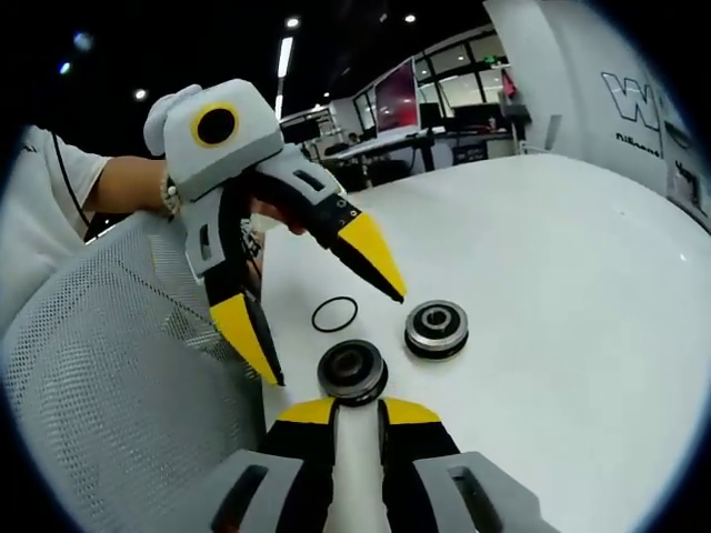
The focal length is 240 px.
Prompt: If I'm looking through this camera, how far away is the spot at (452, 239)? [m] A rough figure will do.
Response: around 0.25 meters

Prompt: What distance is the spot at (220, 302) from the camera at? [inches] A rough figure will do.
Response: around 4 inches

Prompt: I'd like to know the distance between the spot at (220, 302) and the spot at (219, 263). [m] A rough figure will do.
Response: around 0.02 meters

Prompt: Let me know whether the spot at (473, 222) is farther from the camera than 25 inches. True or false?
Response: false

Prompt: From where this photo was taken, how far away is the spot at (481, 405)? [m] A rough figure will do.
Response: around 0.11 meters

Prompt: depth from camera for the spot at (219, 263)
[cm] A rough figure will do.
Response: around 11 centimeters

